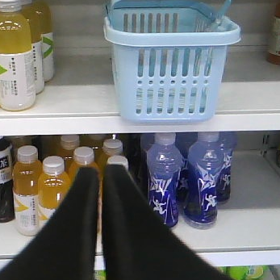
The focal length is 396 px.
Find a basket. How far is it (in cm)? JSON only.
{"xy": [168, 81], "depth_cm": 59.3}
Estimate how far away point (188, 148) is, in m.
0.816
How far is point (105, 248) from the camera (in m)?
0.098
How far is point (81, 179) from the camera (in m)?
0.110
